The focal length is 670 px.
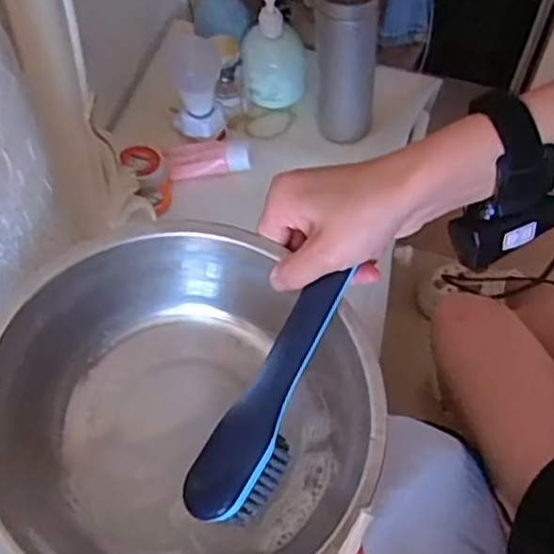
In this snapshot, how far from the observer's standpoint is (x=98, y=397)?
0.439 metres

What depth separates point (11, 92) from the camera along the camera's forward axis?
1.325 ft

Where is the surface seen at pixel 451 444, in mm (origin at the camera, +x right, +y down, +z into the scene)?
(151, 145, 551)

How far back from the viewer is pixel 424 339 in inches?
48.57

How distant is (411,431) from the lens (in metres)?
0.553

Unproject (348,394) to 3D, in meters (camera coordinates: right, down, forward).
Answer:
(0.051, 0.082, 0.452)

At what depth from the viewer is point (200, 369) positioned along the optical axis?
0.455 m

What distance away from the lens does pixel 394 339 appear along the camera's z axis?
4.063ft

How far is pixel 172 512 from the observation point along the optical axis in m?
0.402

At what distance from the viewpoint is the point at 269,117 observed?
2.794ft

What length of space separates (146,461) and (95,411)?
48 millimetres

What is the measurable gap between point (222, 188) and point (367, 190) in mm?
459

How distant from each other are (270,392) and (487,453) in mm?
271

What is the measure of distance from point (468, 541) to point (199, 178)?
49.8 cm

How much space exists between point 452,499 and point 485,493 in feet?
0.107

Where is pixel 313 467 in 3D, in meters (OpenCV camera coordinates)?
(0.025, 0.121, 0.411)

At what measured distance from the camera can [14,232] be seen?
0.422 metres
